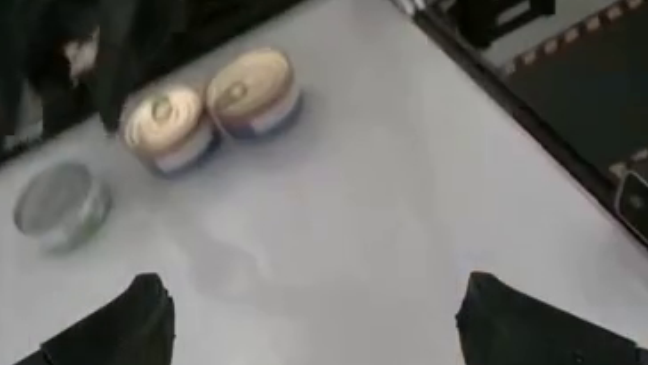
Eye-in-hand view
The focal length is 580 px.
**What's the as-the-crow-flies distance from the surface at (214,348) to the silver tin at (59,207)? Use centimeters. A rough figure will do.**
Measured in 3D, the distance from the surface at (214,348) to the silver tin at (59,207) is 22cm.

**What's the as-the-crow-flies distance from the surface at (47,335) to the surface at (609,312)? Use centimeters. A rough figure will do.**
Measured in 3D, the distance from the surface at (47,335) to the surface at (609,312) is 42cm.

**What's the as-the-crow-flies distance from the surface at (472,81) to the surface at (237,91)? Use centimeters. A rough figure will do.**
Measured in 3D, the distance from the surface at (472,81) to the surface at (237,91) is 20cm.

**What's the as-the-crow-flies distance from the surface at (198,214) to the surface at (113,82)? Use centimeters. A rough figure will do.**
Measured in 3D, the distance from the surface at (198,214) to the surface at (113,82) is 26cm.

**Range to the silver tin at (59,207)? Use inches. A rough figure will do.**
From the viewpoint of this photo, the silver tin at (59,207) is 20in away.

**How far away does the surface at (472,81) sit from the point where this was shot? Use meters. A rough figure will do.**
The surface at (472,81) has a depth from the camera of 0.50m.

